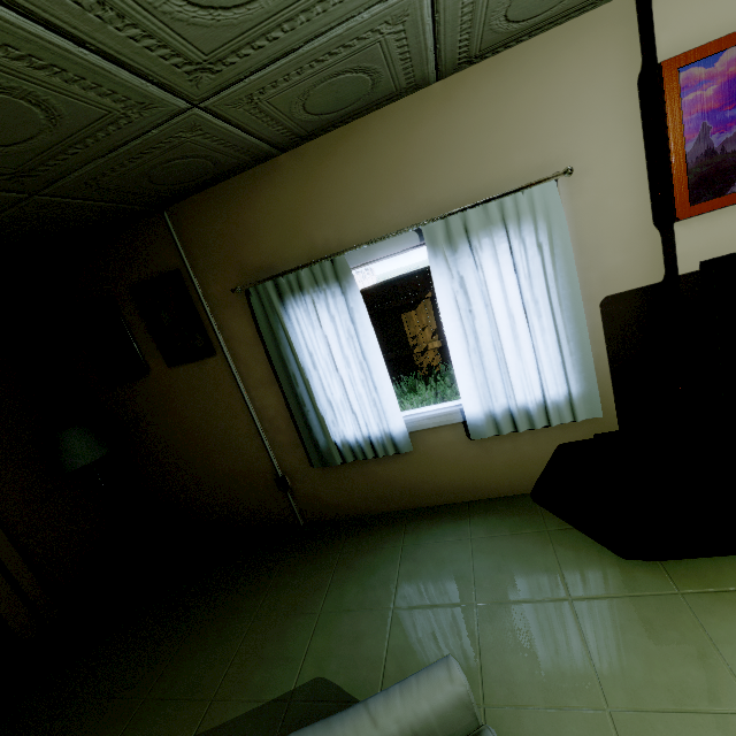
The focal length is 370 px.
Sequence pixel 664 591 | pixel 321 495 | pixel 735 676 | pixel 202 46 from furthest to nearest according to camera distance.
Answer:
1. pixel 321 495
2. pixel 664 591
3. pixel 735 676
4. pixel 202 46

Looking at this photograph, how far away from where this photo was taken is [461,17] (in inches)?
61.0

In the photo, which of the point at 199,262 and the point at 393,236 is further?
the point at 199,262

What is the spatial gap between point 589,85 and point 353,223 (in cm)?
147

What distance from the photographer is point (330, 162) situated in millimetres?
2338

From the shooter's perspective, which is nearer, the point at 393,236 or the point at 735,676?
the point at 735,676

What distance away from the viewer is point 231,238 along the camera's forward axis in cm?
263

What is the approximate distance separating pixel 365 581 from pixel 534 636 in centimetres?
109

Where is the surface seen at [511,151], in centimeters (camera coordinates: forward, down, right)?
(212, -125, 83)

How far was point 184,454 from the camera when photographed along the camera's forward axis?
339cm

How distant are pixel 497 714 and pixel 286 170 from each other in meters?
3.11

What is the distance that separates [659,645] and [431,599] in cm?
110

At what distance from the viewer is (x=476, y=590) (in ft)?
7.18

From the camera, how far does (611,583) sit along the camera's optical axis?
77.9 inches

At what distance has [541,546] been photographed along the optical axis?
2330mm

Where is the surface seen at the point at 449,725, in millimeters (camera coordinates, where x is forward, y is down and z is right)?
(1172, 1137, 258)

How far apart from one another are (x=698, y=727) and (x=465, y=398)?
1759mm

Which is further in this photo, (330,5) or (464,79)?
(464,79)

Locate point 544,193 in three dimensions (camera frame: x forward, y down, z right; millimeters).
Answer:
(2109, -999, 1012)

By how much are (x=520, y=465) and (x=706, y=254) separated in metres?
1.69

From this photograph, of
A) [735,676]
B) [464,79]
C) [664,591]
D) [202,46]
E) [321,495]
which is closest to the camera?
[202,46]

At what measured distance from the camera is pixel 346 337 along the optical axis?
264 centimetres

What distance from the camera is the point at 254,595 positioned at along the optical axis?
272 centimetres
